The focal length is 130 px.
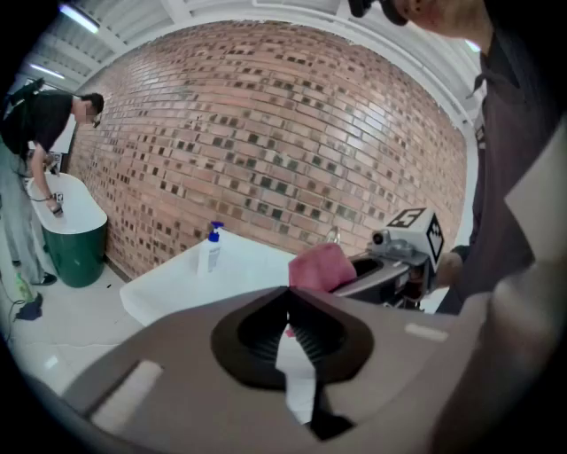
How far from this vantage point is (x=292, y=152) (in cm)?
58.4

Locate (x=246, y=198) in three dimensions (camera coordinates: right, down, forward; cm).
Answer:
(-18.2, -12.7, 61.3)

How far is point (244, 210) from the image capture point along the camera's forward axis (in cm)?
62.2

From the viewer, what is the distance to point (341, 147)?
1.921 ft

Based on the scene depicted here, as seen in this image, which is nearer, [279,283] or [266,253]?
[279,283]

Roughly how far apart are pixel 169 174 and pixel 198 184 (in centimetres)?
21.6

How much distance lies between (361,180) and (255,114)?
2.064 feet

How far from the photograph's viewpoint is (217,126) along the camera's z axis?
545 millimetres

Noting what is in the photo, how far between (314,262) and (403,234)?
0.125 meters

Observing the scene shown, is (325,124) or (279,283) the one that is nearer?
(279,283)

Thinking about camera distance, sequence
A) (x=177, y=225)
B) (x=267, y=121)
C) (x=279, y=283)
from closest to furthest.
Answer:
1. (x=279, y=283)
2. (x=267, y=121)
3. (x=177, y=225)

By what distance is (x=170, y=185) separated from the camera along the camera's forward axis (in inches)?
23.08

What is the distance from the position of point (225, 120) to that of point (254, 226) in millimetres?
571

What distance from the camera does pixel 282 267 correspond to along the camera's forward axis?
1.880 ft

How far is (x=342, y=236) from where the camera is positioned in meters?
0.662

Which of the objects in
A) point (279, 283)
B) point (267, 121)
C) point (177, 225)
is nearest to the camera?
point (279, 283)

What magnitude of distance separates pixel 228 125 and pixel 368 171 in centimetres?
76.2

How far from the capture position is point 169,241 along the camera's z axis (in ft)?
2.105

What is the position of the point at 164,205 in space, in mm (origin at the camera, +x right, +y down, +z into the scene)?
(-687, -112, 604)

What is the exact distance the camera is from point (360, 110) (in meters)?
0.548

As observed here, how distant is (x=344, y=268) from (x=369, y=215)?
2.147 feet

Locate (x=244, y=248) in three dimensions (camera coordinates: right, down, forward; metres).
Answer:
(-0.184, 0.109, 0.592)
